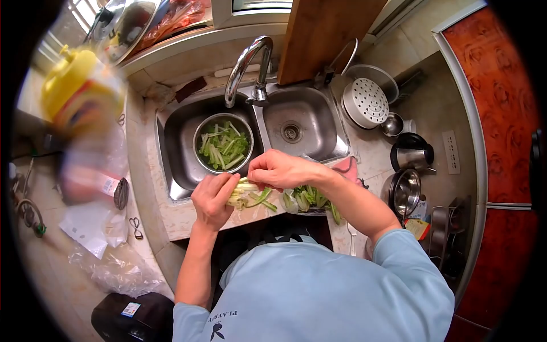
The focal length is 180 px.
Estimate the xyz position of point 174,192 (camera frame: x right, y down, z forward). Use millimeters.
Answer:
(-363, 76, 541)

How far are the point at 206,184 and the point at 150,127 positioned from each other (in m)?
0.49

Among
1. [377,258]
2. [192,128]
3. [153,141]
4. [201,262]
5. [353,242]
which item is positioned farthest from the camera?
[192,128]

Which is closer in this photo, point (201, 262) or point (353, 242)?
point (201, 262)

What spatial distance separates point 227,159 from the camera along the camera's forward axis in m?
0.70

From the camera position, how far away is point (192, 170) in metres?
0.74

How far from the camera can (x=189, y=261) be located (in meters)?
0.30

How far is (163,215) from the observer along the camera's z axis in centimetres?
54.5

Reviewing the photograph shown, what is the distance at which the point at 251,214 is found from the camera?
0.58 m

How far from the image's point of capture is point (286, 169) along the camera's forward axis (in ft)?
0.95

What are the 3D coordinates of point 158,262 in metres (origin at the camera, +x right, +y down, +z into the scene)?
(-0.376, 0.292, 0.406)

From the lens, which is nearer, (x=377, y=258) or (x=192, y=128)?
(x=377, y=258)

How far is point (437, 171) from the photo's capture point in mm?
524

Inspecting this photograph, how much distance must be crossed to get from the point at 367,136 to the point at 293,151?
349mm

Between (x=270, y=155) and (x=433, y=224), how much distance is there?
781 millimetres

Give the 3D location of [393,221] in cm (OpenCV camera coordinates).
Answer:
(25.9, 11.2, 31.5)

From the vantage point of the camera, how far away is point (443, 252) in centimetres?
41.3

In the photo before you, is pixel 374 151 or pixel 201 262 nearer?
pixel 201 262

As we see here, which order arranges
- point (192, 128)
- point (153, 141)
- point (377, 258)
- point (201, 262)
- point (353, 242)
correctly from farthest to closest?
1. point (192, 128)
2. point (353, 242)
3. point (153, 141)
4. point (201, 262)
5. point (377, 258)

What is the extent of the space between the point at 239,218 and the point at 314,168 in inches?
14.98

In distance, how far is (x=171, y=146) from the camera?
27.35 inches

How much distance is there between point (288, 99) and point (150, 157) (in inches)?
25.53

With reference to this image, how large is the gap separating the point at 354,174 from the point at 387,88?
38.4 cm
